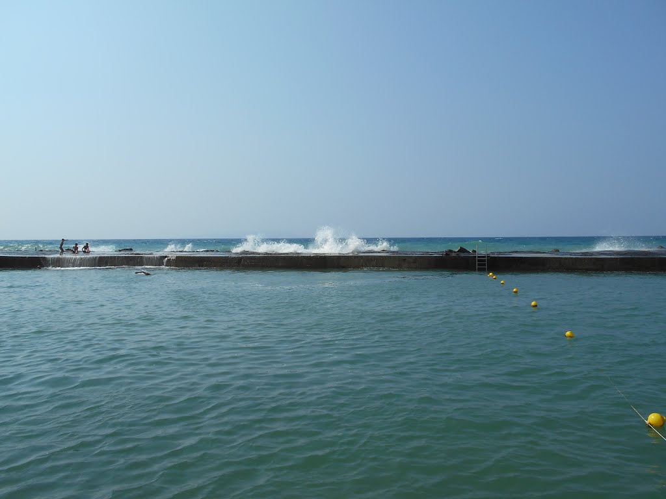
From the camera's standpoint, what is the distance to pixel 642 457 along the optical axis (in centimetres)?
438

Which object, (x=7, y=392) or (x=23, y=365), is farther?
(x=23, y=365)

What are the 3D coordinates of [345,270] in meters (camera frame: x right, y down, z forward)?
(0.68, 1.13, 25.91)

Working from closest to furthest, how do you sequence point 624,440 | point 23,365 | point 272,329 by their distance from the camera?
1. point 624,440
2. point 23,365
3. point 272,329

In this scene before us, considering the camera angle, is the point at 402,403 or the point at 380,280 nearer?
the point at 402,403

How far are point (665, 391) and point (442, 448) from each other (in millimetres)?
3483

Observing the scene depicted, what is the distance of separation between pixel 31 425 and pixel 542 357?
7000 millimetres

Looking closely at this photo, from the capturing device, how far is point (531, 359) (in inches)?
298

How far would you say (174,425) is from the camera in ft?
16.6

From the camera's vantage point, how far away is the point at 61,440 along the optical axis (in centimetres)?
477

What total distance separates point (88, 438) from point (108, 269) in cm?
2564

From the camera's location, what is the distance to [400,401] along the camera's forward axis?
5.71 meters

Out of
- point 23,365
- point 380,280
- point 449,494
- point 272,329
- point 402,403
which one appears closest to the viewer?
point 449,494

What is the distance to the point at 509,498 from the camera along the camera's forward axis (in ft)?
12.1

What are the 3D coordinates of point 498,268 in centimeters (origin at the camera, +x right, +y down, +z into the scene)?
(843, 98, 2475)

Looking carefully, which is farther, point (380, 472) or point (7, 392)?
point (7, 392)

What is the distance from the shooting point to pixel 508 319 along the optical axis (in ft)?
36.8

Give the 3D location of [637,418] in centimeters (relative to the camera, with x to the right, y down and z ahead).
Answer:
(330, 183, 527)

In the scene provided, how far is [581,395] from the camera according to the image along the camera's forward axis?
5.95 meters

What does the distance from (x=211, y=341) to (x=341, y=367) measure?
118 inches

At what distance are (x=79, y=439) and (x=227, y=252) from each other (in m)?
33.8

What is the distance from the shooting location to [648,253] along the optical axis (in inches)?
1177

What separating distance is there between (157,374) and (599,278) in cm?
1934
